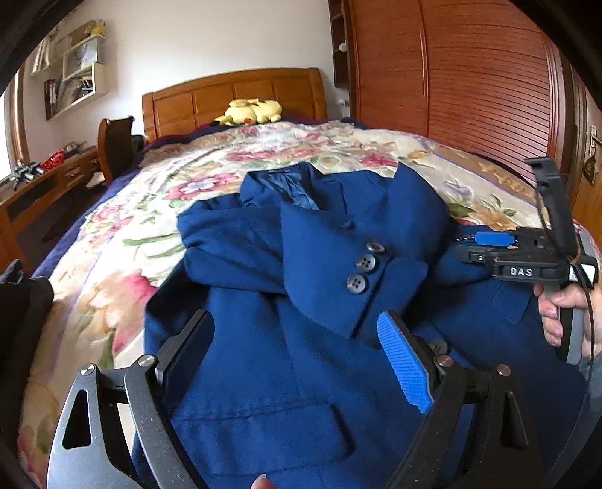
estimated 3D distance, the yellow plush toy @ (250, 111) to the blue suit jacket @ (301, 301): 59 inches
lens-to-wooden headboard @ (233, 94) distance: 54 inches
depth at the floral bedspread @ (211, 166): 29 inches
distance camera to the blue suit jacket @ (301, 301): 7 inches
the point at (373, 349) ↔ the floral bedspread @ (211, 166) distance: 30 inches
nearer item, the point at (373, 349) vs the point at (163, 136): the point at (373, 349)
